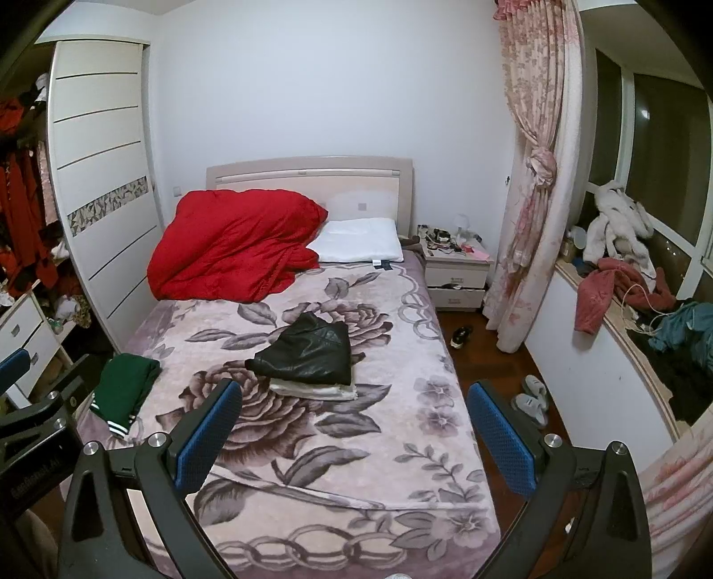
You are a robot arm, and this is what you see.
Question: Estimate the distance between the camera and the spot at pixel (353, 166). Answer in meters. Return JSON.
Answer: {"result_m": 1.86}

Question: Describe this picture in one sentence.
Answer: A bedroom with a bed covered in a floral spread, clothes lying around the room, and the robot's dark gripper fingers with blue pads in the foreground.

Question: Between the spot at pixel (309, 135) and the bed seen at (392, 428), what's closest to the camera? Return JSON.
Answer: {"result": "bed seen at (392, 428)"}

Question: Can you tell how far the folded green garment seen at (125, 386) is from the camera? Answer in meters. Return JSON.
Answer: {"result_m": 0.92}

Question: Are the camera and the folded white garment seen at (314, 390) separated by more than 0.6 meters? Return JSON.
Answer: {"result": true}

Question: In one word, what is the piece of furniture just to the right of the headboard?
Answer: Nightstand

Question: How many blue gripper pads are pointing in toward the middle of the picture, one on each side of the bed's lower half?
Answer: Two pads

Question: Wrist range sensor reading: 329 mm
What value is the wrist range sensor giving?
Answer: The wrist range sensor reads 329 mm.

